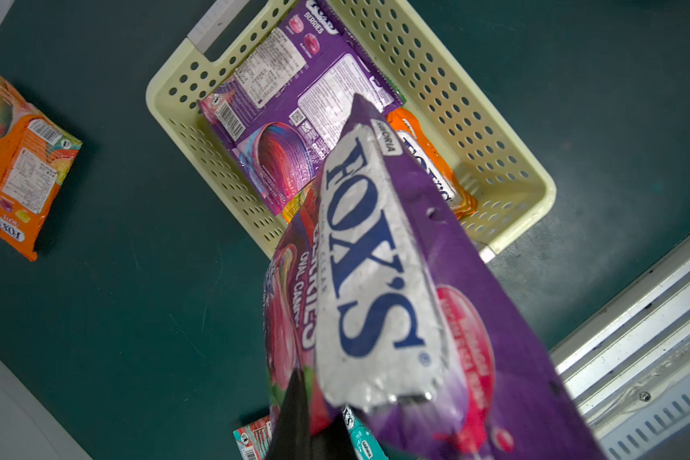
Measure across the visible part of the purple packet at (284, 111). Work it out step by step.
True size ≈ 15.0 cm
Edges: (234, 156), (359, 45)
Size in the image = √((359 - 234)² + (156 - 45)²) = 167 px
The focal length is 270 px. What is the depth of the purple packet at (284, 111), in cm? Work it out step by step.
Distance from the camera = focal length × true size / size in the image = 270 × 15.0 / 167 = 24.3 cm
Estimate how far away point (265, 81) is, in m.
0.252
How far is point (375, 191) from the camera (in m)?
0.081
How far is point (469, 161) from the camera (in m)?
0.271
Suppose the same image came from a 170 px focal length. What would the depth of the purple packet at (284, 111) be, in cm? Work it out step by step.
Distance from the camera = focal length × true size / size in the image = 170 × 15.0 / 167 = 15.3 cm
